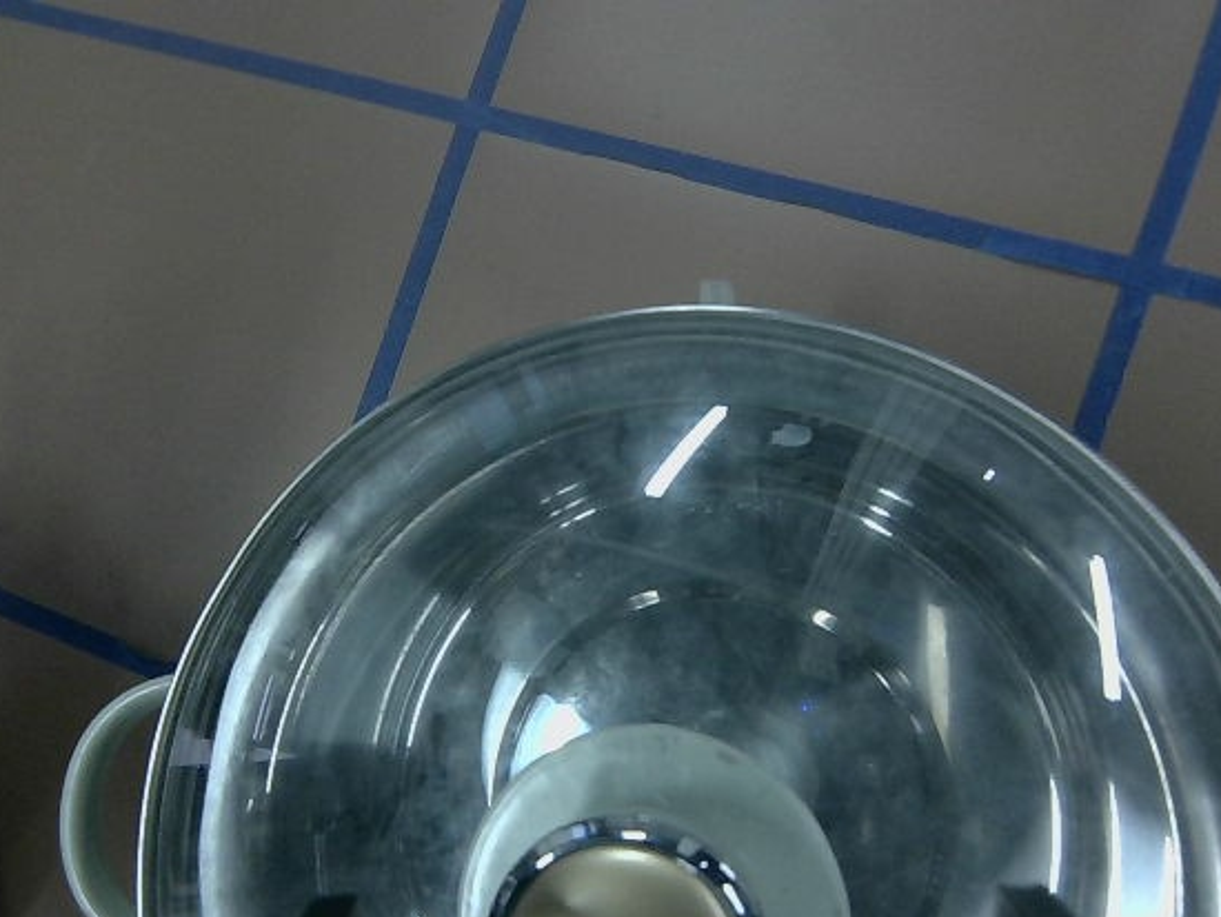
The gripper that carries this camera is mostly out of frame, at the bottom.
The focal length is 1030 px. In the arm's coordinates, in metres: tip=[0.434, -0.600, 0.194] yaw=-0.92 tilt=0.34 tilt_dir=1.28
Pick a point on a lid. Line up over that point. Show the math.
Lid: pixel (644, 445)
Where the gripper would land: (671, 911)
Offset right in the image ~ -0.014 m
Offset up in the image ~ 0.095 m
Image right, in the arm's axes = (cos(yaw), sin(yaw)) = (cos(-0.92), sin(-0.92)) = (0.606, -0.796)
Image up, in the arm's axes = (-sin(yaw), cos(yaw)) = (0.796, 0.606)
Move = offset right * image right + offset up * image up = -0.014 * (0.606, -0.796) + 0.095 * (0.796, 0.606) = (0.067, 0.069) m
Goal = tip + move = (0.434, -0.600) + (0.067, 0.069) = (0.501, -0.531) m
Length of the move = sqrt(0.067**2 + 0.069**2) = 0.096 m
Already lined up (within 0.02 m)? 0.096 >= 0.02, so no
